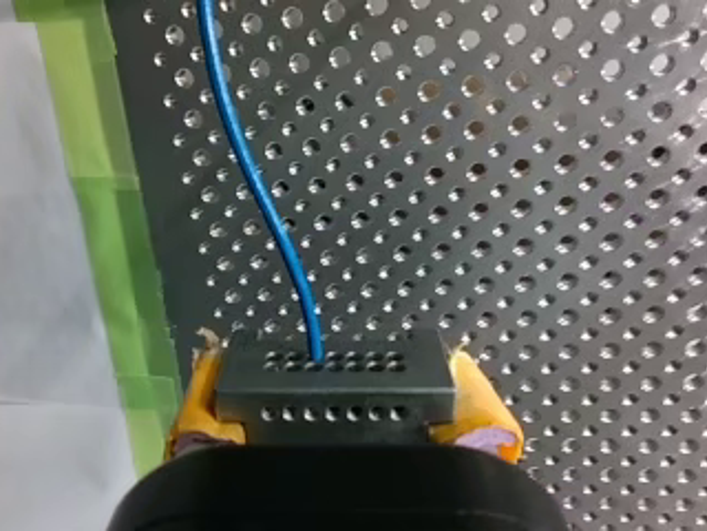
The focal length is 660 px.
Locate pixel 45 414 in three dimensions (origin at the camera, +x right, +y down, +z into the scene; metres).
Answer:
(-0.210, 0.102, 0.444)

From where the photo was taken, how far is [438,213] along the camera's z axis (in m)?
0.34

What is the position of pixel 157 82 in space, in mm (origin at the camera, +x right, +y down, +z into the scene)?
(-99, -92, 337)

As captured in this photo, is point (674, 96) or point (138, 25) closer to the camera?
point (674, 96)

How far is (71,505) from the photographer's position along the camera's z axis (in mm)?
470

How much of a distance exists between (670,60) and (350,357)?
24.1 cm

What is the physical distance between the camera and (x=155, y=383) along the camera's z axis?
41.0cm

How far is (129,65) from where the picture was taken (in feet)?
1.10

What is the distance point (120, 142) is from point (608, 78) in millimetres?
242

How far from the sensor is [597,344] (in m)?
0.35

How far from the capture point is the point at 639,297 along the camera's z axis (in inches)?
13.38

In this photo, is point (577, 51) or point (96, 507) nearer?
point (577, 51)

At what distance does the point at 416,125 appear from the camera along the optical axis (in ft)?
1.06

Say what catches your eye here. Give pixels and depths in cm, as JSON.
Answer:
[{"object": "connector", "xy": [334, 383], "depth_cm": 11.9}]

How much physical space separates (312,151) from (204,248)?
0.279ft

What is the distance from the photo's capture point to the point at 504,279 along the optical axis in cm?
34.6

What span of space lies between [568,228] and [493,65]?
87 millimetres

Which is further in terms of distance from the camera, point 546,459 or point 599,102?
point 546,459
